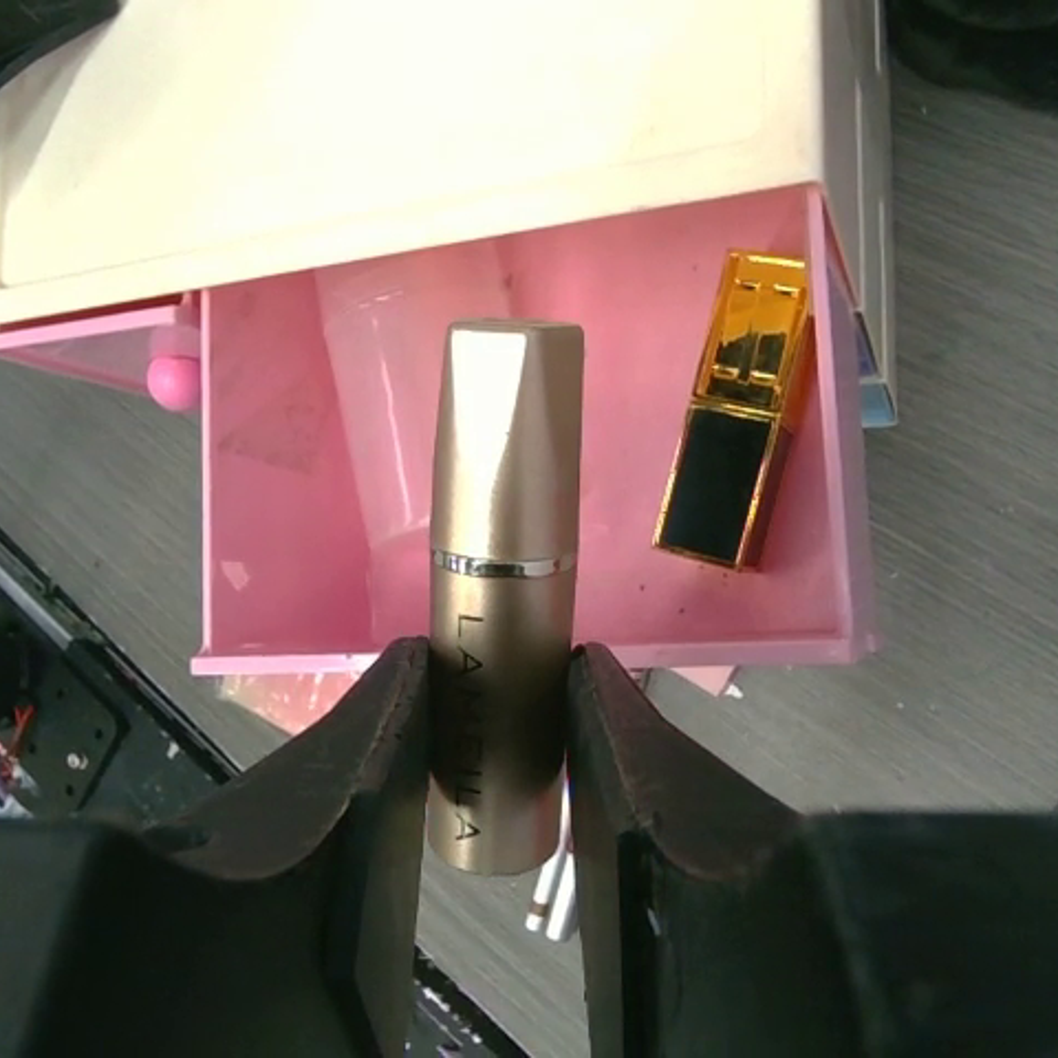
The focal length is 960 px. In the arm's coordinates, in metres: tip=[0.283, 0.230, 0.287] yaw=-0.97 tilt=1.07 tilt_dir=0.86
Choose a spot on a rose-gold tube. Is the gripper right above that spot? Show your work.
Rose-gold tube: pixel (503, 505)
Spot straight below the gripper: (782, 664)
Gap right in the picture ≈ 0.013 m (measured parallel to the ground, though from here the point appears left of the landing spot)
Gap up in the picture ≈ 0.019 m
Picture right, in the arm's axes = (cos(yaw), sin(yaw)) = (cos(-0.97), sin(-0.97)) = (0.565, -0.825)
Picture up, in the arm's axes = (-sin(yaw), cos(yaw)) = (0.825, 0.565)
Move = gap right · picture right + gap up · picture up = 0.013 · (0.565, -0.825) + 0.019 · (0.825, 0.565) = (0.023, 0.000) m
Goal = tip + move = (0.283, 0.230) + (0.023, 0.000) = (0.306, 0.230) m
Distance to move = √(0.023² + 0.000²) = 0.023 m
Lined up (within 0.02 m)? 0.023 ≥ 0.02, so no
